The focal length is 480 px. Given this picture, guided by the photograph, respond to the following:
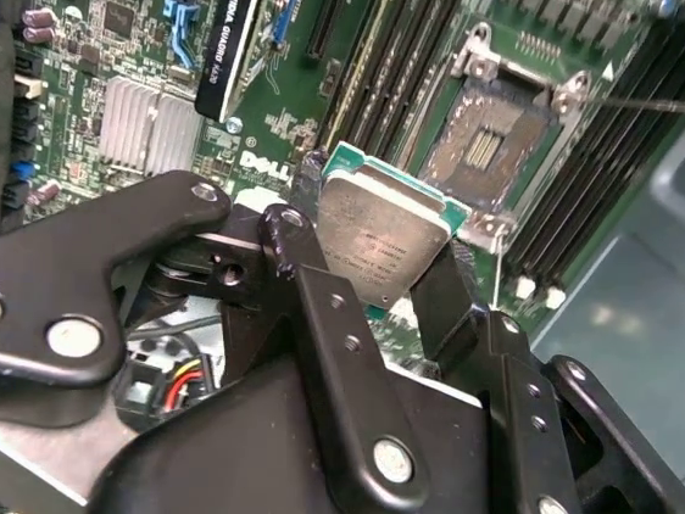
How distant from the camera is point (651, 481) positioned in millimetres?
90

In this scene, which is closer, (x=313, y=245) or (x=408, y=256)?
(x=313, y=245)

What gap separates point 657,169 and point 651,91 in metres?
0.04

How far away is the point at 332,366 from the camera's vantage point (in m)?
0.07

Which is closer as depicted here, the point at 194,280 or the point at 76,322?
the point at 76,322

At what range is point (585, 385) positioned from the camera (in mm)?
109

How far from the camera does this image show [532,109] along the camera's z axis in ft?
0.77

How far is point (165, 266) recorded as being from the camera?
101mm

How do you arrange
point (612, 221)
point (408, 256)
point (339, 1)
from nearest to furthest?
point (408, 256) < point (339, 1) < point (612, 221)

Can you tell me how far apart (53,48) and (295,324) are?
21.4cm

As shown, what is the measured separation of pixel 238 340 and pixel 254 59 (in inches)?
4.25

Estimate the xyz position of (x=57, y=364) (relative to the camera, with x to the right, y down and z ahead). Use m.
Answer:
(-0.034, 0.013, 0.057)

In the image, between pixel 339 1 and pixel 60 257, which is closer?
pixel 60 257

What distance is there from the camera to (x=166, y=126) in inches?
9.20

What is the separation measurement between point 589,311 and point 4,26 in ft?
1.01

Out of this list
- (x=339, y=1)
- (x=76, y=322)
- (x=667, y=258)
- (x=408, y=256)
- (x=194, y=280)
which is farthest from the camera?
(x=667, y=258)

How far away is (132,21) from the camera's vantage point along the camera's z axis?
0.701 feet

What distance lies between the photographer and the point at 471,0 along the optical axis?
0.691ft

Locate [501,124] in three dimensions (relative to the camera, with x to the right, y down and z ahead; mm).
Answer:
(79, -66, 237)

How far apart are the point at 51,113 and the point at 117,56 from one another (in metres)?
0.05

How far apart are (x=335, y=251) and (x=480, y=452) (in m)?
0.08

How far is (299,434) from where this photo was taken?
6.7 centimetres

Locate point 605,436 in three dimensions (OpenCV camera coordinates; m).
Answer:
(0.055, 0.038, 0.100)
